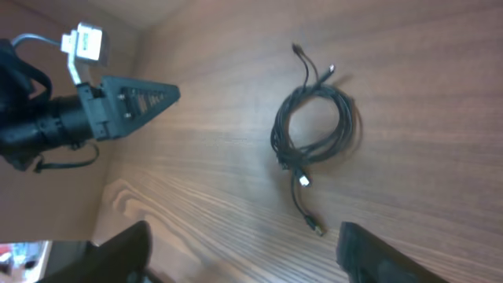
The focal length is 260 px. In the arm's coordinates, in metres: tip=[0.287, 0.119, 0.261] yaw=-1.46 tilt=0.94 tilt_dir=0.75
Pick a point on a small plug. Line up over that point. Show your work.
Small plug: at (311, 222)
Spot straight below the gripper: (398, 220)
Gap right in the picture ≈ -0.108 m
Gap up in the picture ≈ -0.004 m
Picture right, in the arm's axes = (cos(yaw), sin(yaw)) = (cos(-1.46), sin(-1.46)) = (0.111, -0.994)
Picture up, in the arm's axes = (-sin(yaw), cos(yaw)) = (0.994, 0.111)
Move = gap right × picture right + gap up × picture up = -0.108 × (0.111, -0.994) + (-0.004) × (0.994, 0.111) = (-0.016, 0.107) m
Goal = tip + move = (0.287, 0.119) + (-0.016, 0.107) = (0.271, 0.226) m
Distance to move = √((-0.016)² + 0.107²) = 0.108 m
Already lined up (within 0.02 m)? 0.108 ≥ 0.02, so no
